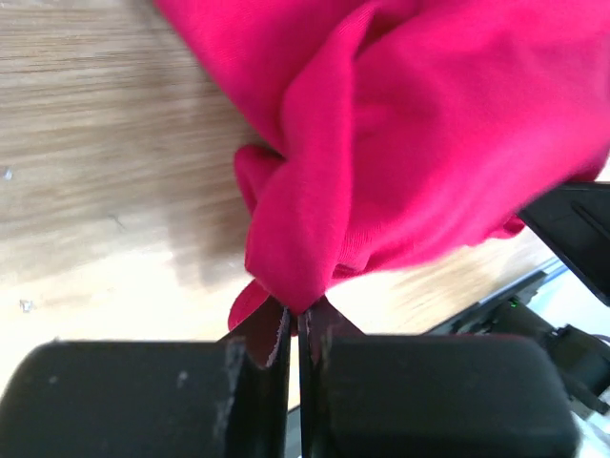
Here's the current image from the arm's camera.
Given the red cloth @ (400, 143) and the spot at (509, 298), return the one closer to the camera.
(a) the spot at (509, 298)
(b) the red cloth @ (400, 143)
b
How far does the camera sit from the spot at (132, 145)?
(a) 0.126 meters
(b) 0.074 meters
a
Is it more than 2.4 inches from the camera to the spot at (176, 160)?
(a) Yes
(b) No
a
